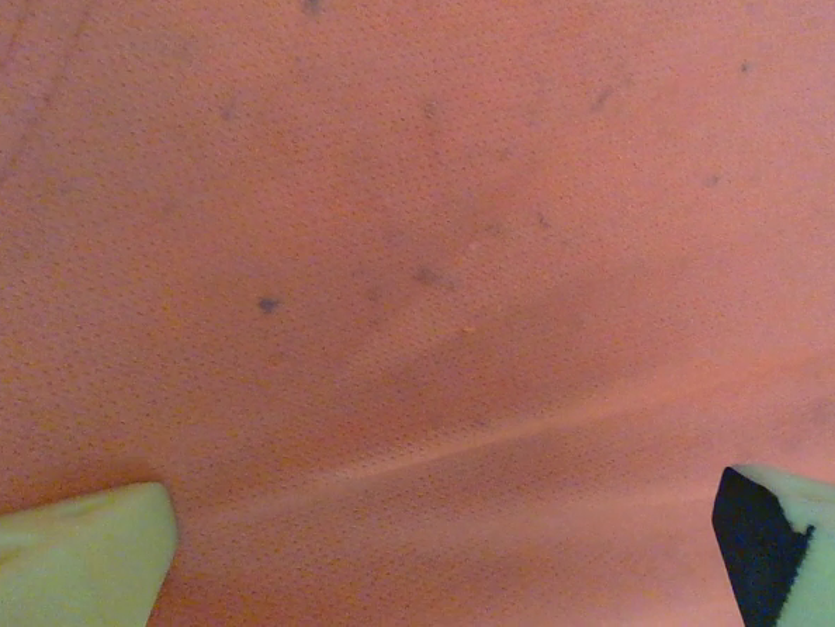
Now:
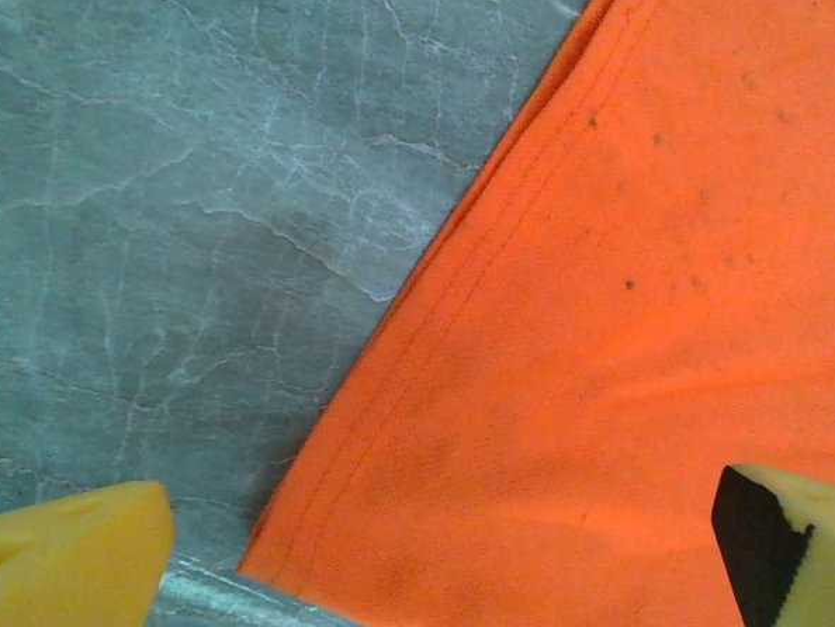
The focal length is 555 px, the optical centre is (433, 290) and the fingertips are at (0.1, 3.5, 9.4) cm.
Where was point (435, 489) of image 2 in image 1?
out of view
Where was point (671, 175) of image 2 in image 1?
[353, 72]
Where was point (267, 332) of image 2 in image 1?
out of view
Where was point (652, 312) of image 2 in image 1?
[336, 345]
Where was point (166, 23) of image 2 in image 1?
out of view
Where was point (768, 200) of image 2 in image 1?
[570, 113]
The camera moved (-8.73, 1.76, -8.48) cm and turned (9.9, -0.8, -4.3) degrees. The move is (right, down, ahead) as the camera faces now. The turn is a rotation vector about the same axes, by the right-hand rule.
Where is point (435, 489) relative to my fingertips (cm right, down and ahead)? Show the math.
Match in image 1: out of view, so can't triangulate
Depth by eye: about 16.0 cm
Right of the camera = (x - centre x) * depth / focal length = (435 - 433) * 16.0 / 555 = 0.1 cm
Down from the camera = (y - centre y) * depth / focal length = (489 - 290) * 16.0 / 555 = 5.7 cm
From the fingertips = (right, down, depth) - fingertips = (0.1, 5.7, 16.0) - (0.1, 3.5, 9.4) = (0.0, 2.2, 6.6) cm
Between the fingers? no
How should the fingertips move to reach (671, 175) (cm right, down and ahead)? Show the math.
Match in image 1: (353, 72)
Lens distortion: small
Without the rotation = (353, 72) rotated by (-9.9, 0.8, 4.3) degrees = (377, 172)
Disparity in x = 377 - 671 = -294 px
Pixels from centre = 377 - 433 = -56 px
Depth = (focal length * move right - pixels from centre * move ahead) / disparity = (555 * (-8.73) - (-56) * (-8.48)) / (-294) = (-4845.15 - 474.88) / (-294) = -5320.03 / (-294) = 18.1 cm
Right of the camera = (x - centre x) * depth / focal length = (671 - 433) * 18.1 / 555 = 7.8 cm
Down from the camera = (y - centre y) * depth / focal length = (175 - 290) * 18.1 / 555 = -3.8 cm
From the fingertips = (right, down, depth) - fingertips = (7.8, -3.8, 18.1) - (0.1, 3.5, 9.4) = (7.7, -7.3, 8.7) cm
Between the fingers? no
